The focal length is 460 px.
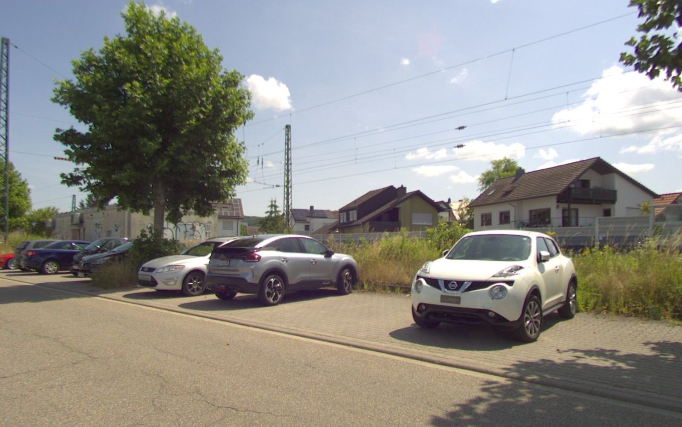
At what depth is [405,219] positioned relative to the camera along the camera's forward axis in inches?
1934

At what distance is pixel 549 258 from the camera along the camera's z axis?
23.2 ft

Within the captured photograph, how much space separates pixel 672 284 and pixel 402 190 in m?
41.0

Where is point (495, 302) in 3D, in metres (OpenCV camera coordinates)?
(2.02, 1.13, 6.07)

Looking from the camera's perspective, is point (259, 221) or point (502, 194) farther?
point (259, 221)

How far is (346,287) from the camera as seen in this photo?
11.9m

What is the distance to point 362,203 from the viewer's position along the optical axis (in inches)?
2057

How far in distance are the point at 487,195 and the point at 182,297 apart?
47881mm

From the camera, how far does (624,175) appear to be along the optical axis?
44.0 m

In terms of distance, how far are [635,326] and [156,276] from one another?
10.0 meters

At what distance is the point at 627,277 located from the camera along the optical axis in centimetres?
955

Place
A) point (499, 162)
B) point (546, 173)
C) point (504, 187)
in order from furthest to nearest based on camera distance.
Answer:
point (499, 162), point (504, 187), point (546, 173)

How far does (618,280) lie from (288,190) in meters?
35.3

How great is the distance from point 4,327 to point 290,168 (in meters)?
36.1

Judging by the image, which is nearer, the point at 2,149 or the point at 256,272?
the point at 256,272

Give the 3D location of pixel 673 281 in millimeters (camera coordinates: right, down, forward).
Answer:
(6201, 1239, 8816)

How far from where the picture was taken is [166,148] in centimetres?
1398

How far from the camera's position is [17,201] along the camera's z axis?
120ft

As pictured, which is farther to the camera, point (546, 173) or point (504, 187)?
point (504, 187)

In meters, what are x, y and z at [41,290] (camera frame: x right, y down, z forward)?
(-9.31, 2.33, 13.79)

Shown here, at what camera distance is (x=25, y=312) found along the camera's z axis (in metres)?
9.44

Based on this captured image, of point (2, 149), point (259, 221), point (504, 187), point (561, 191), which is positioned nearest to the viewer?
point (2, 149)

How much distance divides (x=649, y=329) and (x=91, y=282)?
46.5 ft
